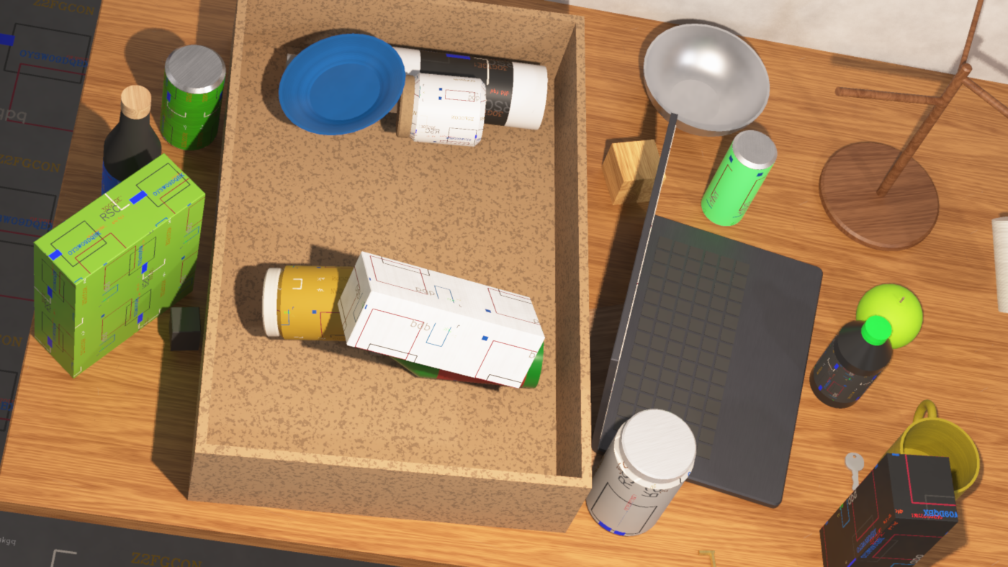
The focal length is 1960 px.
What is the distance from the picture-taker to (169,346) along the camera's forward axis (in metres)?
2.110

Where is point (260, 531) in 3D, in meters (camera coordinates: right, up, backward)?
(-0.251, -0.256, -2.027)

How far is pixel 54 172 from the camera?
3.152 metres

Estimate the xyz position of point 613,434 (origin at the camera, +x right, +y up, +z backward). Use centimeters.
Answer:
(11.9, -16.6, -215.0)

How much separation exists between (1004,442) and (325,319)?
0.805 metres

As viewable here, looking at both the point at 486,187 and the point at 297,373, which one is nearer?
the point at 297,373

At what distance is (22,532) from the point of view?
284.8 centimetres

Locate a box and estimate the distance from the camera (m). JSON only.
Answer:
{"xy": [892, 514], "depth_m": 1.956}

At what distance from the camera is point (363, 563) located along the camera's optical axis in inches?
115.33

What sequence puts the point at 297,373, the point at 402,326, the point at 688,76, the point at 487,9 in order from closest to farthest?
the point at 402,326 → the point at 297,373 → the point at 487,9 → the point at 688,76

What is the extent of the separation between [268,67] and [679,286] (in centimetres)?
54.6

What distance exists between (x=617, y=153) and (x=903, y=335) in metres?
0.389

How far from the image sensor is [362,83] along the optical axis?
2.225 meters

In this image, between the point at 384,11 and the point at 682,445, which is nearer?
the point at 682,445

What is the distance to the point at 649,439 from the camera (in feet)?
6.554

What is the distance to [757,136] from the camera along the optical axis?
88.13 inches

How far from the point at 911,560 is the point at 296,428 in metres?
0.660

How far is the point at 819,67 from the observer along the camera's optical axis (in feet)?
8.143
